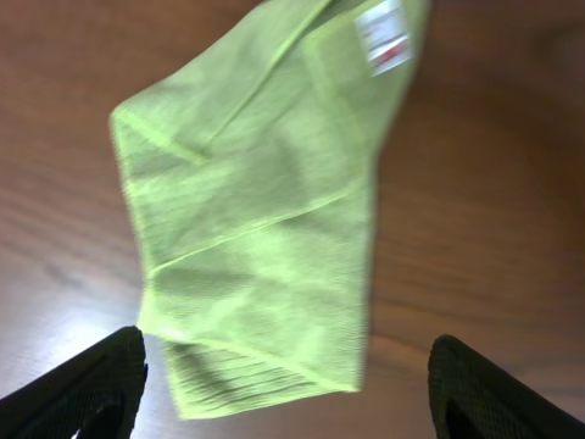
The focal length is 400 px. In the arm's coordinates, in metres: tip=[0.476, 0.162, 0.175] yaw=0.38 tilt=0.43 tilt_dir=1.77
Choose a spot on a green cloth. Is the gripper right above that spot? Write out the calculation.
Green cloth: at (248, 138)
Where the gripper would land: (266, 266)
Gap right in the image: about -0.013 m
Gap up in the image: about 0.088 m
Image right, in the arm's axes = (cos(yaw), sin(yaw)) = (cos(0.38), sin(0.38)) = (0.929, 0.371)
Image up, in the arm's axes = (-sin(yaw), cos(yaw)) = (-0.371, 0.929)
Move = gap right * image right + gap up * image up = -0.013 * (0.929, 0.371) + 0.088 * (-0.371, 0.929) = (-0.045, 0.077) m
Goal = tip + move = (0.476, 0.162) + (-0.045, 0.077) = (0.431, 0.239) m
Distance to move = sqrt((-0.045)^2 + 0.077^2) = 0.089 m
Lined up (within 0.02 m)? 0.089 >= 0.02, so no
